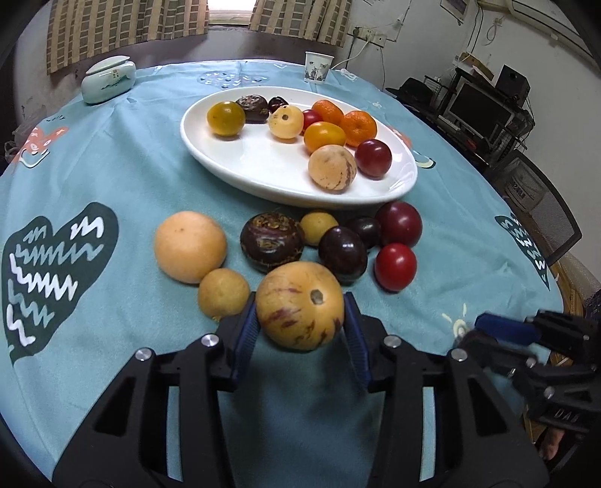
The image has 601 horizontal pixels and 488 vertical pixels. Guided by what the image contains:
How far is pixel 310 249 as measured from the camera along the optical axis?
157 millimetres

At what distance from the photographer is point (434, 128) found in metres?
0.934

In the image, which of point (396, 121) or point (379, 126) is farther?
point (396, 121)

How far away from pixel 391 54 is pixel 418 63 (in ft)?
0.703

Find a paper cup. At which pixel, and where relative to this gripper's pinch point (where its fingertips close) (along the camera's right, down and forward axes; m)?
[317,67], offset (0.043, -0.451, 0.316)

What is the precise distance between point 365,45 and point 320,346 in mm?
1447

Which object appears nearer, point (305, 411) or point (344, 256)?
point (305, 411)

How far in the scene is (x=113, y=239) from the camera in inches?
4.89

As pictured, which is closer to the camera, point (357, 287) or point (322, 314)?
point (322, 314)

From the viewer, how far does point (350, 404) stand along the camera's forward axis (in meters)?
0.097

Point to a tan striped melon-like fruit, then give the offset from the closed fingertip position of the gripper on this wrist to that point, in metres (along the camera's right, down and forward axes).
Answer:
(299, 306), offset (0.000, -0.006, -0.035)

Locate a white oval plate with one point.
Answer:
(263, 176)

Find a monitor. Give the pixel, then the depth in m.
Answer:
(477, 109), 0.959 m

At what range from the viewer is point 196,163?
0.190 meters

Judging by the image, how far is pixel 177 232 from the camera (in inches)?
4.42

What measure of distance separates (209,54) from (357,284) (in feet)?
3.948

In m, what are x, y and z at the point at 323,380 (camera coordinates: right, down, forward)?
(0.012, 0.074, 0.104)

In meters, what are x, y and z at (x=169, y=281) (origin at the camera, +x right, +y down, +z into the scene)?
(-0.077, 0.026, 0.119)

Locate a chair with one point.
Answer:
(541,210)

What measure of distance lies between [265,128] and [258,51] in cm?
100.3

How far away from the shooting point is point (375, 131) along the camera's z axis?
0.244 meters

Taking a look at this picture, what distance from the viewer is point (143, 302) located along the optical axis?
0.106 m

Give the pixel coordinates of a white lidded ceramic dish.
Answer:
(109, 79)
